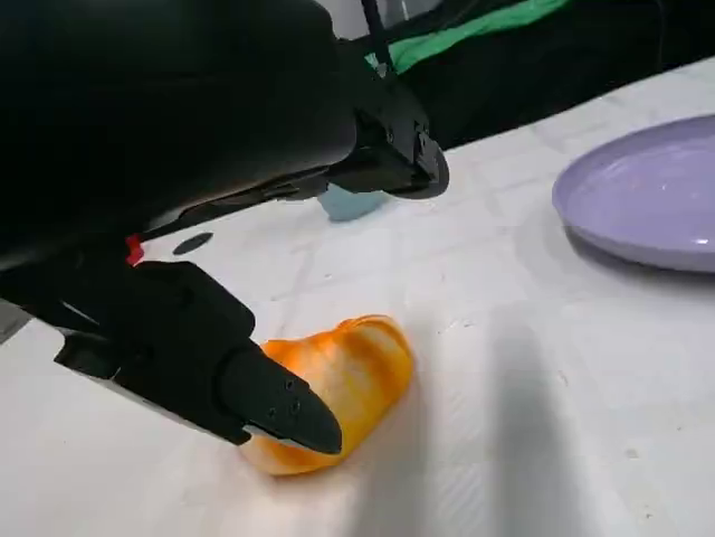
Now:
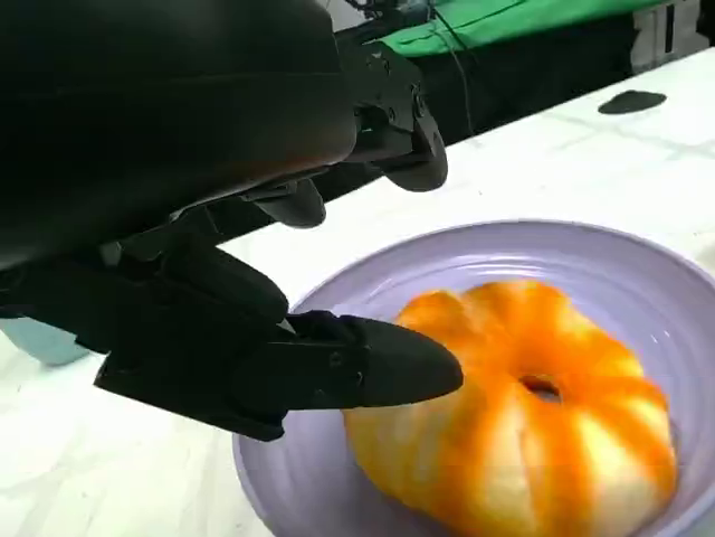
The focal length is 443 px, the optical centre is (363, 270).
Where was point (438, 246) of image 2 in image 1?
[693, 132]
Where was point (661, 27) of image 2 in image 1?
out of view
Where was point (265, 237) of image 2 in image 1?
[490, 145]
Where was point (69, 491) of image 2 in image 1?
[418, 273]
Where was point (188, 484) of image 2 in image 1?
[517, 266]
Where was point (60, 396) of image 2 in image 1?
[365, 236]
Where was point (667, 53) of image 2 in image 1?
out of view
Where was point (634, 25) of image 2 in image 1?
out of view
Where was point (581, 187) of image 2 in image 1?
out of view
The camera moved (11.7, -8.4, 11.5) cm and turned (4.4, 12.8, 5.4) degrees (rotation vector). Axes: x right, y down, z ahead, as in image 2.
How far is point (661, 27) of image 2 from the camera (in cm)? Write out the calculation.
Same point in image 1: out of view, so can't triangulate
Depth ≈ 69.5 cm
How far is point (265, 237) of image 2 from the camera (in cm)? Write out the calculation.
Same point in image 1: (490, 145)
Lens distortion: small
Corrected for the turn = (490, 145) rotated by (-4.4, -12.8, -5.4) degrees = (377, 178)
Parallax in x = 377 − 265 = 112 px
Pixels from centre = 377 − 363 = 14 px
Depth = (focal length × move right − pixels from centre × move ahead) ÷ parallax = (443 × 11.7 − 14 × 11.5) ÷ 112 = (5183.1 − 161) ÷ 112 = 5022.1 ÷ 112 = 44.8 cm
